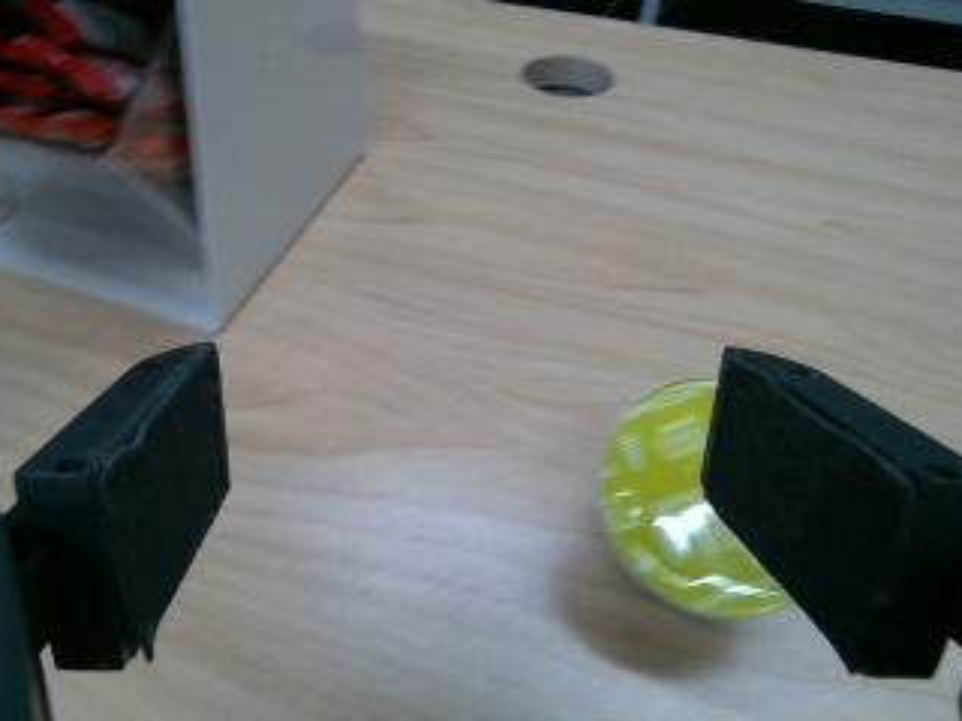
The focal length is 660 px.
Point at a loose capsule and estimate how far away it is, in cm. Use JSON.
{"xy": [659, 503], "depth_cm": 14.5}
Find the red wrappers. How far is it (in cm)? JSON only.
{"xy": [1, 70], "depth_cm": 15.9}
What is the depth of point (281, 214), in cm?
24.4
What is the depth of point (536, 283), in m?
0.245
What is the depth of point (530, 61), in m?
0.364
